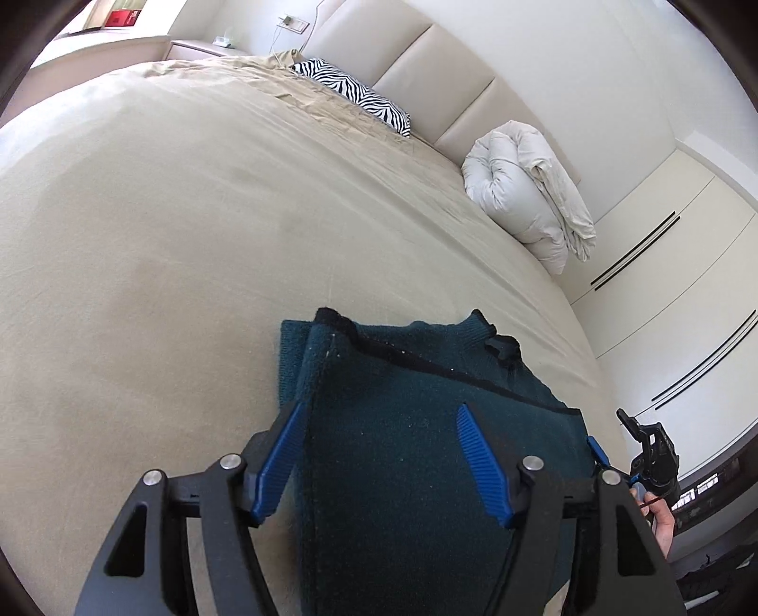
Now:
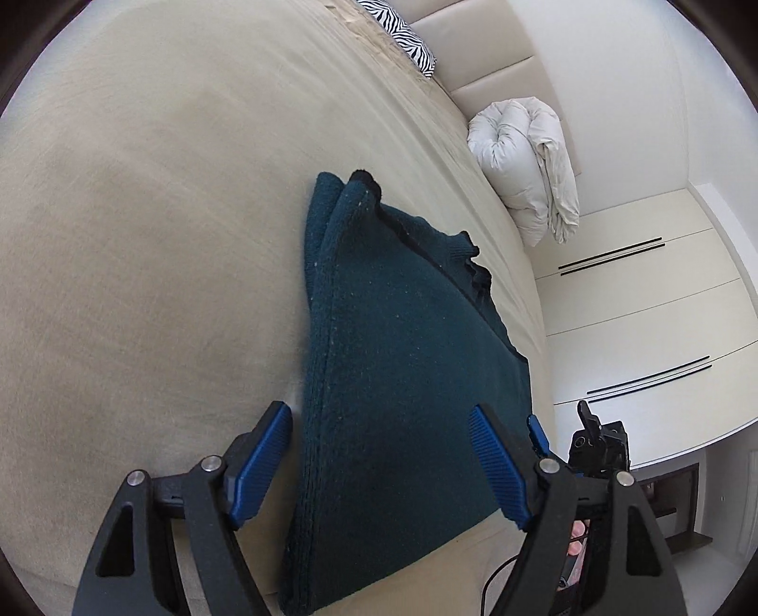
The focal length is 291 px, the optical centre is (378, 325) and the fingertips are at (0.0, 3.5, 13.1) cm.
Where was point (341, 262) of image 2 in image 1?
[318, 431]
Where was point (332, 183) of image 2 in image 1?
[295, 333]
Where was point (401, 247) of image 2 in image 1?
[397, 372]
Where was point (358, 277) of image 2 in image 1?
[344, 436]
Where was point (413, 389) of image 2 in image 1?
[429, 536]
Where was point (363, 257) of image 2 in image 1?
[347, 409]
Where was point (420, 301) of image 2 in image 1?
[428, 430]
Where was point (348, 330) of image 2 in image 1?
[337, 507]
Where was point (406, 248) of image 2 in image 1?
[403, 371]
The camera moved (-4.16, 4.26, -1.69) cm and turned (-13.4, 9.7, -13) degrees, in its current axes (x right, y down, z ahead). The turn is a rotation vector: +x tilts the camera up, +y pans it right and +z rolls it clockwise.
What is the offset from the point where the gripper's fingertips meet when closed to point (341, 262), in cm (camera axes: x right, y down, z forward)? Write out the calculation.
Same point in image 1: (318, 431)
Lens distortion: small
With the camera's turn undone = (318, 431) rotated by (13.4, -9.7, 13) degrees = (254, 341)
Parallax in x = 254 - 341 = -87 px
Pixels from centre = 254 - 378 = -124 px
Depth = (focal length × move right - pixels from centre × move ahead) / parallax = (291 × (-4.16) - (-124) × (-1.69)) / (-87) = (-1210.56 - 209.56) / (-87) = -1420.12 / (-87) = 16.3 cm
Right of the camera = (x - centre x) × depth / focal length = (341 - 378) × 16.3 / 291 = -2.1 cm
Down from the camera = (y - centre y) × depth / focal length = (262 - 325) × 16.3 / 291 = -3.5 cm
From the fingertips = (right, down, depth) - fingertips = (-2.1, -3.5, 16.3) - (0.0, 3.5, 13.1) = (-2.1, -7.0, 3.2) cm
Between the fingers? no
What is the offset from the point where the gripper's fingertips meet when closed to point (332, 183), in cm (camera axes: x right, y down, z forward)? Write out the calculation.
Same point in image 1: (295, 333)
Lens distortion: small
With the camera's turn undone = (295, 333) rotated by (13.4, -9.7, 13) degrees = (244, 236)
Parallax in x = 244 - 332 = -88 px
Pixels from centre = 244 - 378 = -134 px
Depth = (focal length × move right - pixels from centre × move ahead) / parallax = (291 × (-4.16) - (-134) × (-1.69)) / (-88) = (-1210.56 - 226.46) / (-88) = -1437.02 / (-88) = 16.3 cm
Right of the camera ≈ -2.8 cm
Down from the camera ≈ -8.7 cm
From the fingertips = (right, down, depth) - fingertips = (-2.8, -8.7, 16.3) - (0.0, 3.5, 13.1) = (-2.8, -12.2, 3.2) cm
Between the fingers? no
